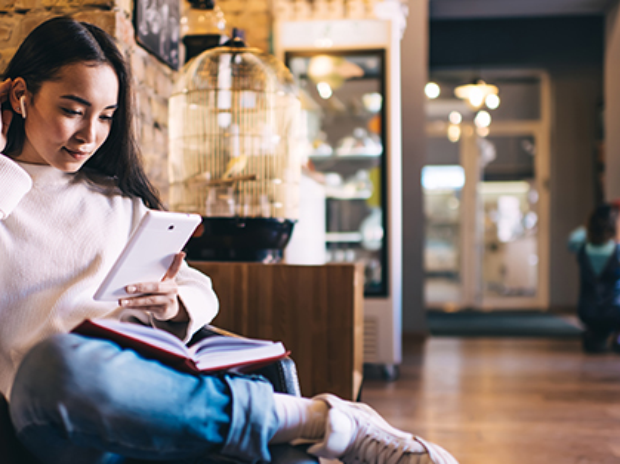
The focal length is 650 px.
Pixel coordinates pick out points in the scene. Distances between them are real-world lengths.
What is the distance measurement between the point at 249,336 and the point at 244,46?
1.04 meters

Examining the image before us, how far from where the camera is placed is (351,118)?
170 inches

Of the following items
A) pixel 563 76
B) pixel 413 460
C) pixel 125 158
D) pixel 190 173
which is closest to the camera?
pixel 413 460

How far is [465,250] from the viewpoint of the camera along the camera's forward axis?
8.43 metres

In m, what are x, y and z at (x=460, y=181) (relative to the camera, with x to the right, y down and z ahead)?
(1.93, -0.66, 8.51)

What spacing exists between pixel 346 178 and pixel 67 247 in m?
3.17

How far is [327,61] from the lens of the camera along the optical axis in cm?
414

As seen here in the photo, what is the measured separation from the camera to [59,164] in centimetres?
134

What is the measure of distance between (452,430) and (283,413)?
1.85 m

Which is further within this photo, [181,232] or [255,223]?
[255,223]

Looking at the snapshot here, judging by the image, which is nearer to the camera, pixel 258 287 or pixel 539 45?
pixel 258 287

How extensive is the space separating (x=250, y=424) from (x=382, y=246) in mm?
2987

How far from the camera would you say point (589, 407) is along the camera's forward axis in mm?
3273

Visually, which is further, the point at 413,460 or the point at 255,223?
the point at 255,223

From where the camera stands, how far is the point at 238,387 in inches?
42.8

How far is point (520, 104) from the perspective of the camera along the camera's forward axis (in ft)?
27.9

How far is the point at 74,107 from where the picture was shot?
1299 mm

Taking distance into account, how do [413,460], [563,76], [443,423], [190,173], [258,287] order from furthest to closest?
[563,76] > [443,423] > [190,173] > [258,287] > [413,460]

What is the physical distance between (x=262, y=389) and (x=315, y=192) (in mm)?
1886

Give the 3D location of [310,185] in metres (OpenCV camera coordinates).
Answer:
(0.00, -0.20, 2.83)

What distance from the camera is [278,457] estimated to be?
113 cm

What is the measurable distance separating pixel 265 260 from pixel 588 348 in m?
3.79

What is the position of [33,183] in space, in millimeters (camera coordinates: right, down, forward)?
(-590, -103, 1354)
